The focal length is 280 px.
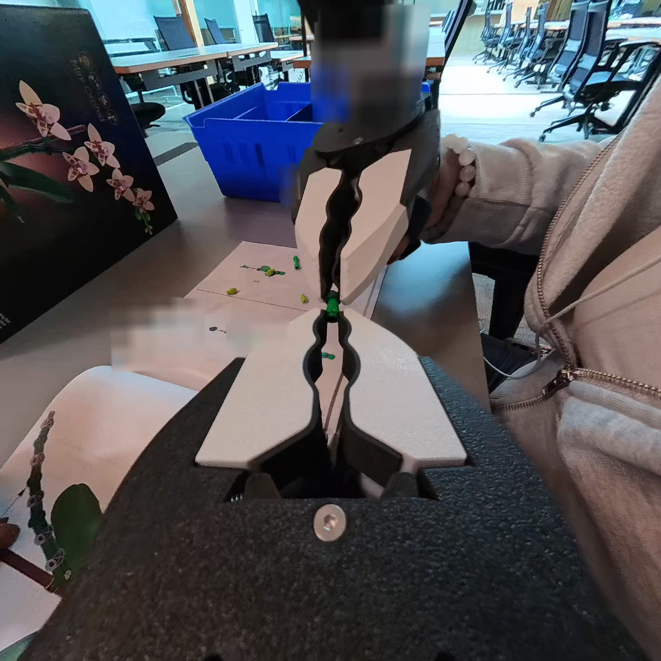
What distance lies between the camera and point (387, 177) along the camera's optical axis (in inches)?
5.75

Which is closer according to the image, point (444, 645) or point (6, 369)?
point (444, 645)

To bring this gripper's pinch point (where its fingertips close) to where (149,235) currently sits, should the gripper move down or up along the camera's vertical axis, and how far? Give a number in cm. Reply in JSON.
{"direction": "up", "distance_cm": 10.9}

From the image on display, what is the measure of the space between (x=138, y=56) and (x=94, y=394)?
10.434 ft

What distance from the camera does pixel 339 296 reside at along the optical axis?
13.8cm

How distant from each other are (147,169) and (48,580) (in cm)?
37.0

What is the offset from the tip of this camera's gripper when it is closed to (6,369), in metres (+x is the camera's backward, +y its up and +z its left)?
(-0.068, -0.039, 0.248)

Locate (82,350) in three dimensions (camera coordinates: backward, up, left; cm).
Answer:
(-22.4, -1.6, 20.1)

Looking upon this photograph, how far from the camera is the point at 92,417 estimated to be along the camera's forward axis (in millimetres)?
172

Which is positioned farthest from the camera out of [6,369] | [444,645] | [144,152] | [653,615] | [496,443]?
[144,152]

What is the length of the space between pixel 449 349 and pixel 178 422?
190mm

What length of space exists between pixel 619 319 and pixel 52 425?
32.7 cm

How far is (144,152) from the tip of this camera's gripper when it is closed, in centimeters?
33.6

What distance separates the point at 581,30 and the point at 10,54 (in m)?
4.329

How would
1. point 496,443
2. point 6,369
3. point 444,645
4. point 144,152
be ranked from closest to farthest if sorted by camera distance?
point 444,645, point 496,443, point 6,369, point 144,152

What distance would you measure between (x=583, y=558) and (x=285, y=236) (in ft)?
1.157

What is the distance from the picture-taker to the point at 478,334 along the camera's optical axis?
22.0 centimetres

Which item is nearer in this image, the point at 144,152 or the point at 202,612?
the point at 202,612

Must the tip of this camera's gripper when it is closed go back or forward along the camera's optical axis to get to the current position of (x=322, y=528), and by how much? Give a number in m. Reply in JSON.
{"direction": "back", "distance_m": 0.093}

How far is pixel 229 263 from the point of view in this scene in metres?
0.303

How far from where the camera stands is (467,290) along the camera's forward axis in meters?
0.258

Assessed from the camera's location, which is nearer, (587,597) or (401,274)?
(587,597)

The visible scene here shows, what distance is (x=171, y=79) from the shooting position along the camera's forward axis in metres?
1.977

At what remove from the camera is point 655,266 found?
13.9cm

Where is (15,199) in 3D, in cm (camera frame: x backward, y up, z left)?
(-22.1, 10.5, 25.1)

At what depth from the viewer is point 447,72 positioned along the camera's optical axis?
4.772 metres

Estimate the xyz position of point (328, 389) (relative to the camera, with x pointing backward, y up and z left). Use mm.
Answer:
(-190, -40, 2)
